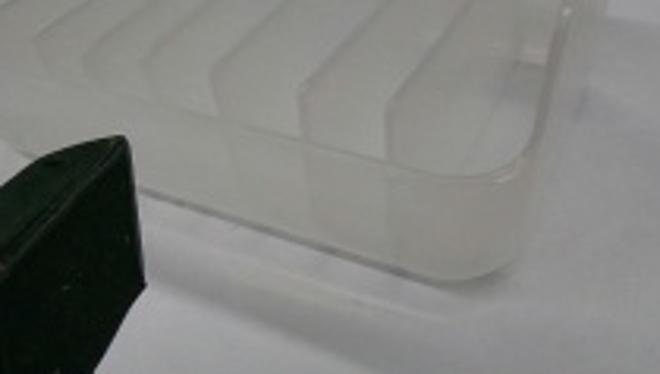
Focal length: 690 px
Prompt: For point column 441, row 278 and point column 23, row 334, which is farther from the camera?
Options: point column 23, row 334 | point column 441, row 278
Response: point column 441, row 278

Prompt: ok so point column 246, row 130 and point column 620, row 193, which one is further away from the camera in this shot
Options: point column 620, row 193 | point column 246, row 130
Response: point column 620, row 193

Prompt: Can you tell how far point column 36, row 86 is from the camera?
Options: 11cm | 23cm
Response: 23cm

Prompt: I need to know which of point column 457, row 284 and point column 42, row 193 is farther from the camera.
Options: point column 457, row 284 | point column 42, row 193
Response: point column 457, row 284

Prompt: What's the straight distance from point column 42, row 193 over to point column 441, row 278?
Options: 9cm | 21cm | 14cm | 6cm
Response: 14cm

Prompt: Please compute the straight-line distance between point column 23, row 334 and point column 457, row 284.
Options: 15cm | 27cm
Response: 15cm

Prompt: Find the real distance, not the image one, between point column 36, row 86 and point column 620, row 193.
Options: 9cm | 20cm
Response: 20cm

